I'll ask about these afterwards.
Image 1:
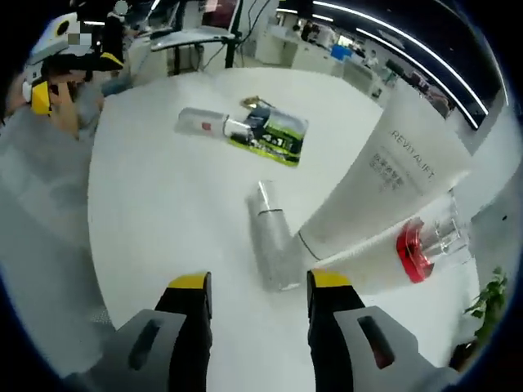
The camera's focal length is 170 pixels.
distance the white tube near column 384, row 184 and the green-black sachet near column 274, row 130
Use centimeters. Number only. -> 25.1
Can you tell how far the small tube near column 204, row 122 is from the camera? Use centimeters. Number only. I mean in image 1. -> 24.5
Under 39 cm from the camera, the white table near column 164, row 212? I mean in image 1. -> Yes.
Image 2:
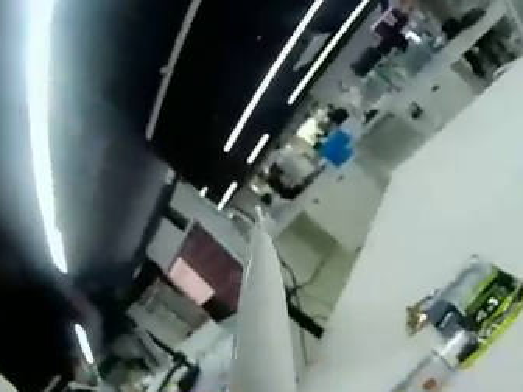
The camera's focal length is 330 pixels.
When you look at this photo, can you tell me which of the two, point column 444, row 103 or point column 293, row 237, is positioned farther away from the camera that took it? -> point column 293, row 237
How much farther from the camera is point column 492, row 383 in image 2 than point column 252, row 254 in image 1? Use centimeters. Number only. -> 4.2
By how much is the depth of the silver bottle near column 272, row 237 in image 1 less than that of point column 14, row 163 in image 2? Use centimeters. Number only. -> 190.7
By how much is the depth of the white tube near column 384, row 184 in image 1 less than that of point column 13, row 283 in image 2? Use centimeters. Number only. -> 262.6
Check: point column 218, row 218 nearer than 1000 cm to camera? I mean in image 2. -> Yes.
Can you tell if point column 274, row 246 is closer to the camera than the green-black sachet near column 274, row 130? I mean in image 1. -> Yes.
